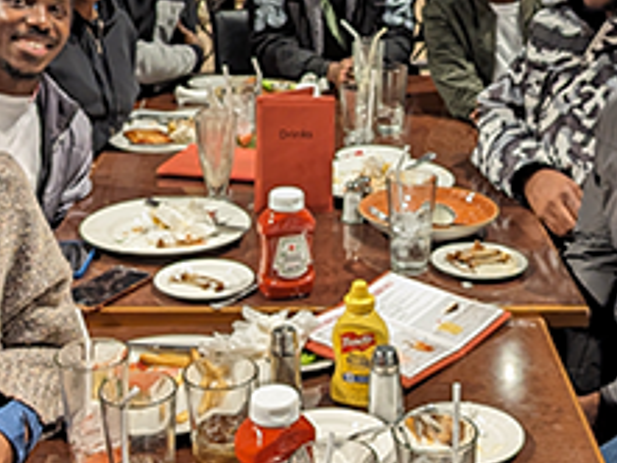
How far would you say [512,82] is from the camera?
2.69 m

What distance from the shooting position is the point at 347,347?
56.4 inches

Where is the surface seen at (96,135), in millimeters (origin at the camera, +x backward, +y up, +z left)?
(-2668, 237, 518)

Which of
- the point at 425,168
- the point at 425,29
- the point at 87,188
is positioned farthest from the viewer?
the point at 425,29

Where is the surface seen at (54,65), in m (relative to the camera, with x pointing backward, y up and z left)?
(-2.62, 0.40, 0.61)

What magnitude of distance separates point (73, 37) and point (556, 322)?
1.51 metres

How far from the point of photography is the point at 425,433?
4.17 ft

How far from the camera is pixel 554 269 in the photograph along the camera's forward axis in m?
1.89

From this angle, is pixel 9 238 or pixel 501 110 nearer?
pixel 9 238

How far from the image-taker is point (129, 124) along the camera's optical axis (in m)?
2.73

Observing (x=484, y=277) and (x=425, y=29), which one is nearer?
(x=484, y=277)

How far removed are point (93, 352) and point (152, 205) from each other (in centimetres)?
73

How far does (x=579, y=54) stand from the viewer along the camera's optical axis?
2551 mm

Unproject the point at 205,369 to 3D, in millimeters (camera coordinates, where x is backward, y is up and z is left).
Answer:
(-1328, -163, 123)

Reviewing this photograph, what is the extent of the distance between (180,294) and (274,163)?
374 mm

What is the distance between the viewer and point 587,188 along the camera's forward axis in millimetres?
2260

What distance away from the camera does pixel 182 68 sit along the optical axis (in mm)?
3304

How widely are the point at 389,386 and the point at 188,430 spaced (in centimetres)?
26

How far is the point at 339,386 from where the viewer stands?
1.45 m

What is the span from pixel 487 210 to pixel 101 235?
2.38ft

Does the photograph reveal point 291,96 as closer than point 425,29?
Yes

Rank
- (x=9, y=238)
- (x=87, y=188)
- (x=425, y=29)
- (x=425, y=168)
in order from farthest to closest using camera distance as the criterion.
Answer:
(x=425, y=29) → (x=87, y=188) → (x=425, y=168) → (x=9, y=238)

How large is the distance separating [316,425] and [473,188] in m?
1.04
